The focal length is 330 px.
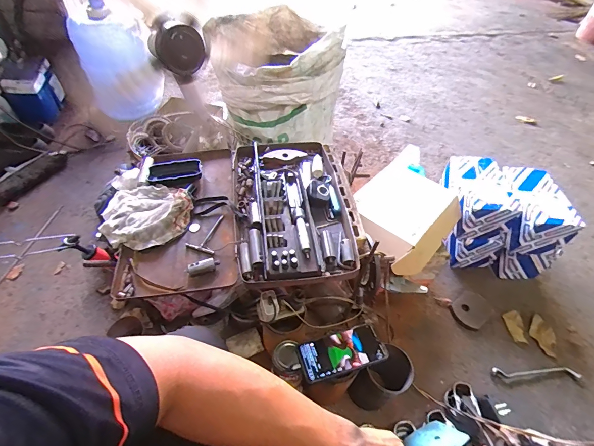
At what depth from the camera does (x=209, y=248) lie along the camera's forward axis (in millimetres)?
602

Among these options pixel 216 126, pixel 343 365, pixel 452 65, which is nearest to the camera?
pixel 343 365

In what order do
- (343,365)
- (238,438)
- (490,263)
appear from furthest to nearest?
1. (490,263)
2. (343,365)
3. (238,438)

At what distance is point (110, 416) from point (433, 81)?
199.3 centimetres

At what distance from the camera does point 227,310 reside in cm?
81.1

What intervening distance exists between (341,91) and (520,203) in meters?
1.06

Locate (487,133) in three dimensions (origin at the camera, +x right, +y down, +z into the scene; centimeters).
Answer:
(86.1, -40.6, 150.5)

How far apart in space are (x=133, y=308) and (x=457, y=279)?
935 millimetres

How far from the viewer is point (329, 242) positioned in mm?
608

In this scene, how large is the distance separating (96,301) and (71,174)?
55.9cm

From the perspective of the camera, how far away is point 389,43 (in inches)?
81.65

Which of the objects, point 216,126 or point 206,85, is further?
point 206,85

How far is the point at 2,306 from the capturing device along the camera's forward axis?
0.89 m

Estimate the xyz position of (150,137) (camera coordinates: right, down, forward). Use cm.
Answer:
(-39.7, -23.1, 88.6)

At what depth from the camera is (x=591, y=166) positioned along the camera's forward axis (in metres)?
1.40

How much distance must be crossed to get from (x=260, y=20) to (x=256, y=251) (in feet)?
2.35

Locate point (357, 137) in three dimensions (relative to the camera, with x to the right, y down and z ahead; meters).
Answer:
(0.261, -0.370, 1.438)

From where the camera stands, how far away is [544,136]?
1515 mm

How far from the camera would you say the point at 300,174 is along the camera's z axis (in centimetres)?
69.8

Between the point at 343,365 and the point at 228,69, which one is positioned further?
the point at 228,69

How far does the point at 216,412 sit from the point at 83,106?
146.8 centimetres

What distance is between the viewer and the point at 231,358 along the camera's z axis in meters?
0.36
